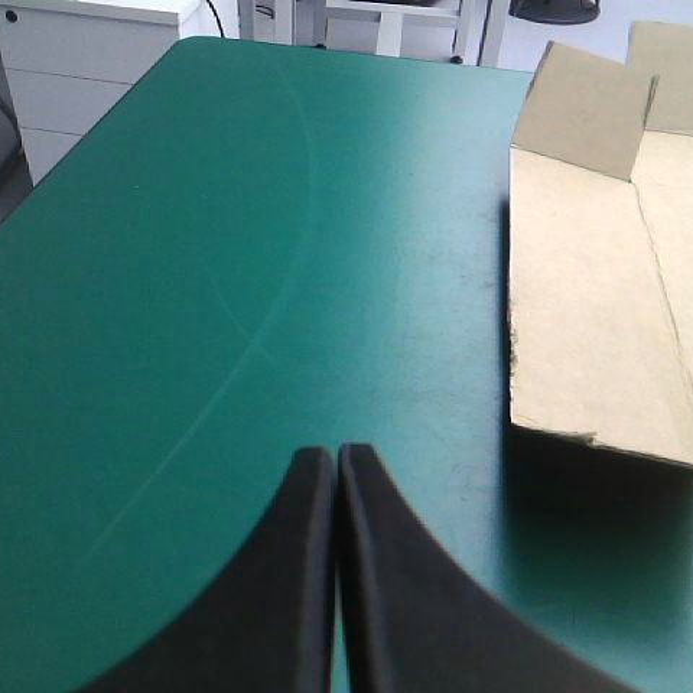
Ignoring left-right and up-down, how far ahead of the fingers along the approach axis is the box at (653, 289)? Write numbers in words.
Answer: twelve inches
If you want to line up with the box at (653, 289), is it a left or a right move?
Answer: right
